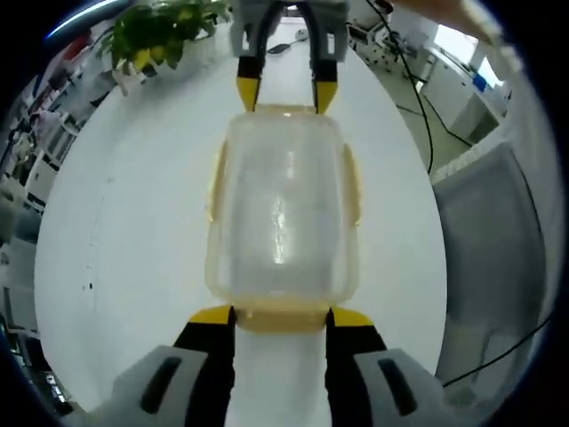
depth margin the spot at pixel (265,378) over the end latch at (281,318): 2.1 inches
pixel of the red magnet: not in view
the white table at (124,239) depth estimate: 8.6 inches
